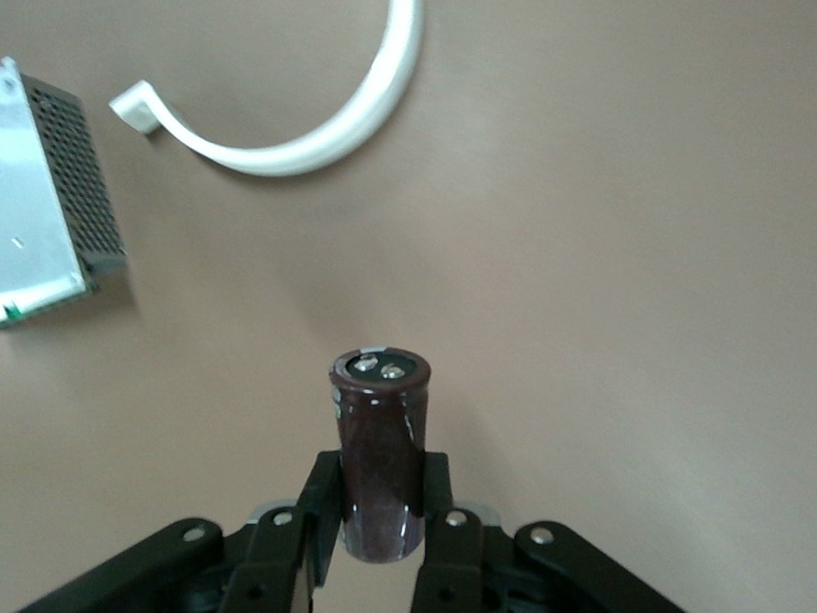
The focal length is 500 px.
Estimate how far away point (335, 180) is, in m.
0.274
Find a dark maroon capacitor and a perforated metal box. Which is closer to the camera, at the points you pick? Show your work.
Dark maroon capacitor: at (378, 448), depth: about 13.4 cm
Perforated metal box: at (45, 203), depth: about 26.4 cm
Comparison: 13.4 < 26.4
Answer: dark maroon capacitor
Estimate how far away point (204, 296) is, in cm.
29.2
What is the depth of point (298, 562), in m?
0.100
